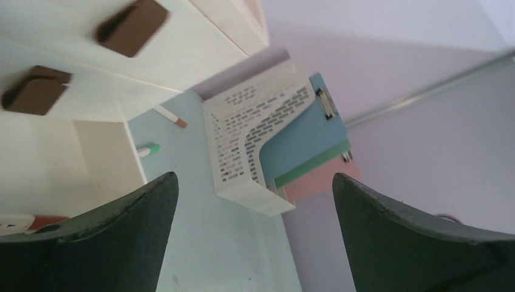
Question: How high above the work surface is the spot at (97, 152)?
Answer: It's 3.1 centimeters up.

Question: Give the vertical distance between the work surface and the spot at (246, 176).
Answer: Its height is 7.8 centimeters.

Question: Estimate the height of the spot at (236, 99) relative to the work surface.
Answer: It's 9.3 centimeters up.

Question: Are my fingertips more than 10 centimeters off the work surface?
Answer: Yes.

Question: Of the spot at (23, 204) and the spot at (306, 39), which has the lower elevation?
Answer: The spot at (23, 204) is lower.

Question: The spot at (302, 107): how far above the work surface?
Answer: It's 23.2 centimeters up.

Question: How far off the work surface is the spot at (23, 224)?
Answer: It's 0.0 centimeters up.

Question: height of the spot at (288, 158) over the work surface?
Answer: It's 15.8 centimeters up.

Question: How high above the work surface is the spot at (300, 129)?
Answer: Its height is 20.9 centimeters.

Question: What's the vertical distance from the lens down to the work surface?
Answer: It's 27.0 centimeters up.

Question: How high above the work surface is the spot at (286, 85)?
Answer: Its height is 22.1 centimeters.

